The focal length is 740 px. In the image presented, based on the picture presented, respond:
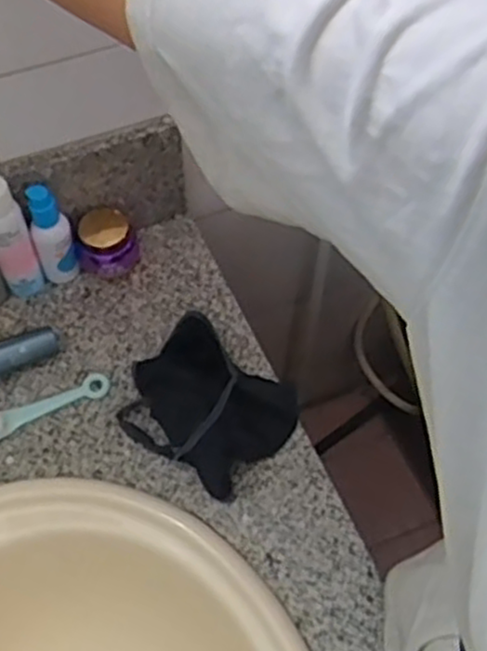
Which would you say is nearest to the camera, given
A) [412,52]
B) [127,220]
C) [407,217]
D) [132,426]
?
[412,52]

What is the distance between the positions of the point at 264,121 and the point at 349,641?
52.7 cm

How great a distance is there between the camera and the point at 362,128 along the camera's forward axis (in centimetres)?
27.1

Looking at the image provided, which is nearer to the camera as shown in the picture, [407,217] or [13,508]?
[407,217]

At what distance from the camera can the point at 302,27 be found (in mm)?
266

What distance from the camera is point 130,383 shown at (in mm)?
798

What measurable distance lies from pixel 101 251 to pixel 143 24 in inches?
20.85

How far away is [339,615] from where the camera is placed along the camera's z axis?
68.7cm

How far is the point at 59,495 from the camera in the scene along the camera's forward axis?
72.2cm

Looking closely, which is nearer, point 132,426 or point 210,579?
point 210,579

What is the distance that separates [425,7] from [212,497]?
568 millimetres

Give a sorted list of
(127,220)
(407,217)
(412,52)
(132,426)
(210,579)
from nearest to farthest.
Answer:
(412,52) → (407,217) → (210,579) → (132,426) → (127,220)

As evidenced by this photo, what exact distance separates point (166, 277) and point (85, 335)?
0.386 feet

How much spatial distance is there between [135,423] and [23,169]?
0.952 ft

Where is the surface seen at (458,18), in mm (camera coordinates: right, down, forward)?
(71, -101, 243)

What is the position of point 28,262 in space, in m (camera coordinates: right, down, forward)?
(-0.242, -0.071, 0.821)

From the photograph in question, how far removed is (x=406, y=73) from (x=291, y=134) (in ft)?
0.197

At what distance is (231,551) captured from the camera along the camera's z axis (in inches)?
27.99

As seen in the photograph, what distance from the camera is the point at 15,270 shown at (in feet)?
2.700

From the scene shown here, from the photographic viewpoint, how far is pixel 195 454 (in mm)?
724

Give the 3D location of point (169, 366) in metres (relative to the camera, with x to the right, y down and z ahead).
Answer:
(-0.076, 0.042, 0.763)

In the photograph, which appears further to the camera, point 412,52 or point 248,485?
point 248,485

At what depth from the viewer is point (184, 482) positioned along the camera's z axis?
745mm
